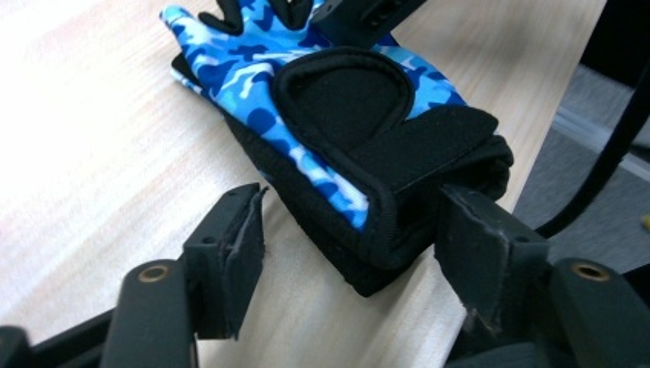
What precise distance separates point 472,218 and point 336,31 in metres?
0.09

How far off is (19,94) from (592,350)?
6.88 inches

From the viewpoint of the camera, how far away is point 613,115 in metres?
1.11

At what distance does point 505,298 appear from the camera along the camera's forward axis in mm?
67

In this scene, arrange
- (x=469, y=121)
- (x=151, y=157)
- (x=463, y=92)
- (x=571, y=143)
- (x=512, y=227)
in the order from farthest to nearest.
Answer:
(x=571, y=143), (x=463, y=92), (x=151, y=157), (x=469, y=121), (x=512, y=227)

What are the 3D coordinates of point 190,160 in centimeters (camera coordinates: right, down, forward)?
(-4.7, -0.8, 11.7)

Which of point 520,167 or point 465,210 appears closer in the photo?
point 465,210

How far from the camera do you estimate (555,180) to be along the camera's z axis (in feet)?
3.15

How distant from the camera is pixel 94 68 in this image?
5.05 inches

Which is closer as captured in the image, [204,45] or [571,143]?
[204,45]

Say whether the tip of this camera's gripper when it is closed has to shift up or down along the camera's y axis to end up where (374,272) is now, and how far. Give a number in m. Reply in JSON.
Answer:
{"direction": "down", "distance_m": 0.019}

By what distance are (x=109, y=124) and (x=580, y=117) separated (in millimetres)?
1358

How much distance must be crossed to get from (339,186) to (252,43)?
0.212ft

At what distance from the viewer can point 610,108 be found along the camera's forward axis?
1.12 metres

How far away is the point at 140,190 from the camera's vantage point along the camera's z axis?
0.11m

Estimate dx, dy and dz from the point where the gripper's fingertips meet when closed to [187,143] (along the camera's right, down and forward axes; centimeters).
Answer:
(-5.9, -2.2, 0.6)

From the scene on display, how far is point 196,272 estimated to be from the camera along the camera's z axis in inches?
2.48

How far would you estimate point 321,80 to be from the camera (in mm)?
113

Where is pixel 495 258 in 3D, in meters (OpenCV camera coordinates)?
(0.035, 0.015, 0.068)

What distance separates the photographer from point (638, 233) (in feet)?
2.81

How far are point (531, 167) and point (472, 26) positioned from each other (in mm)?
80

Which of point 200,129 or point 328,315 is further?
point 200,129

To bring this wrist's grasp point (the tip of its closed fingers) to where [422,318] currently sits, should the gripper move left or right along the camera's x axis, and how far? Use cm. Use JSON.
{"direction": "right", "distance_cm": 2.1}

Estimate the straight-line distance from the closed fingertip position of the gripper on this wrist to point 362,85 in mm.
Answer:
42

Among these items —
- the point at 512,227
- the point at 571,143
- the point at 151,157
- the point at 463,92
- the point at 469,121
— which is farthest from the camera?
the point at 571,143

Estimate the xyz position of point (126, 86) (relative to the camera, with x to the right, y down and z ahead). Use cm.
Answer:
(-7.6, -3.7, 12.7)

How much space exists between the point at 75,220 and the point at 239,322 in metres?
0.07
